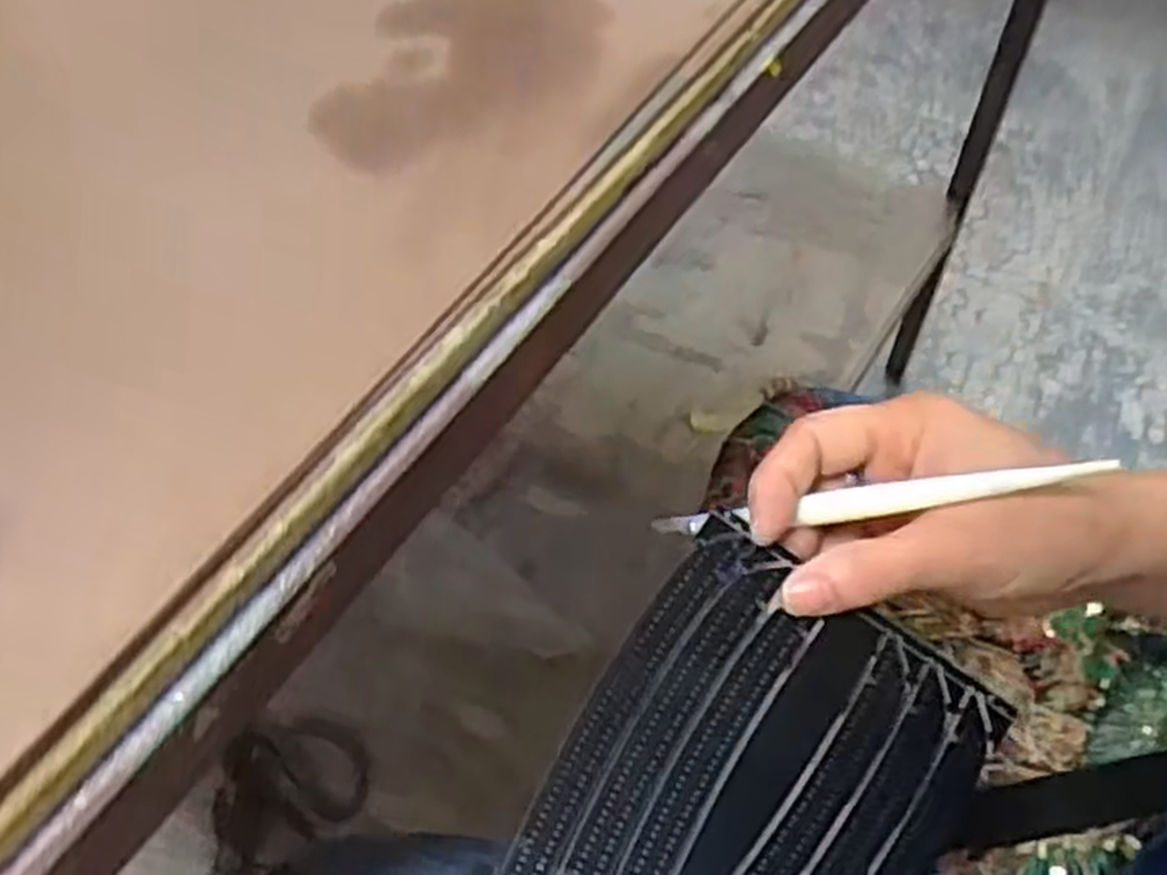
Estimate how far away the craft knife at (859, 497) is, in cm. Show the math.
Edges: (655, 530), (1119, 470)
Real size parallel to the image plane ~ 15.1 cm
Size in the image = sqrt((1119 - 655)**2 + (530 - 470)**2) = 468 px
Focal length ~ 1030 px
Depth = focal length * real size / size in the image = 1030 * 15.1 / 468 = 33.2 cm
